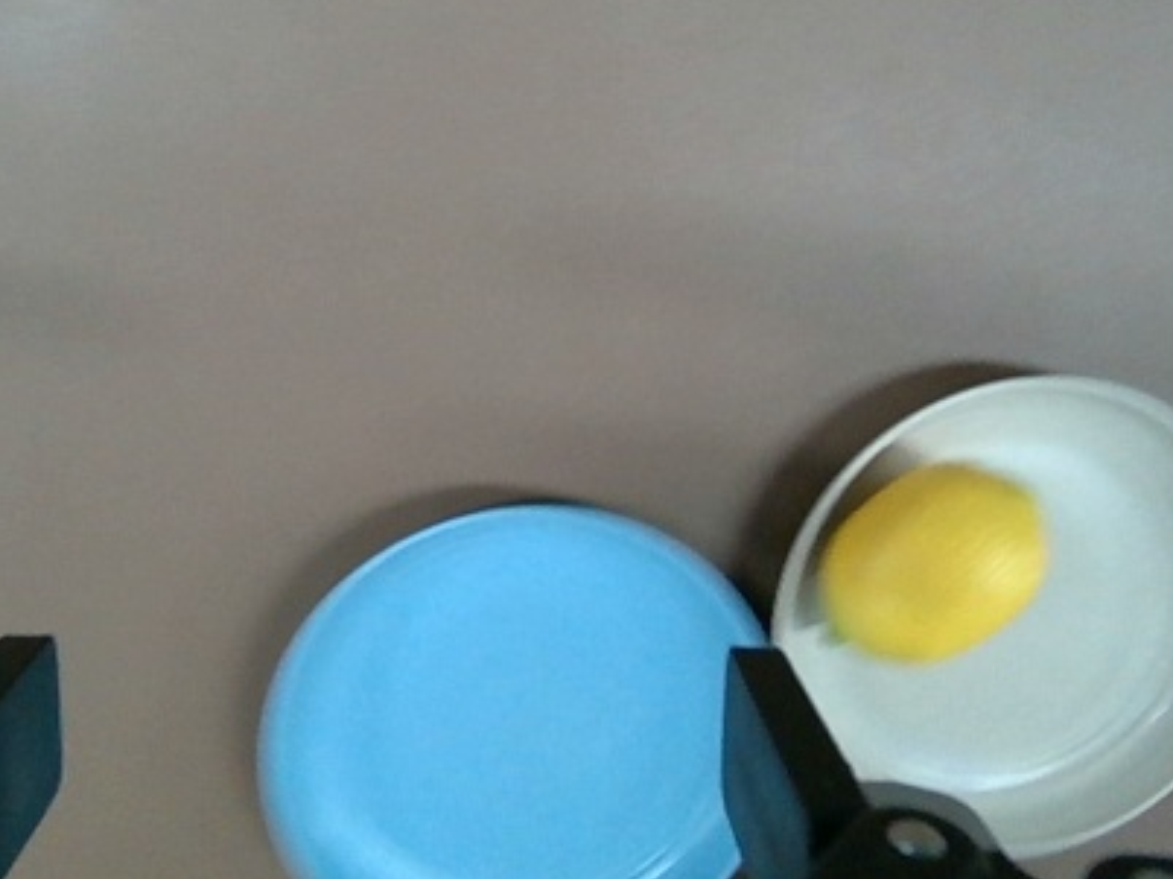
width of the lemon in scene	81 mm
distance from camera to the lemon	389 mm
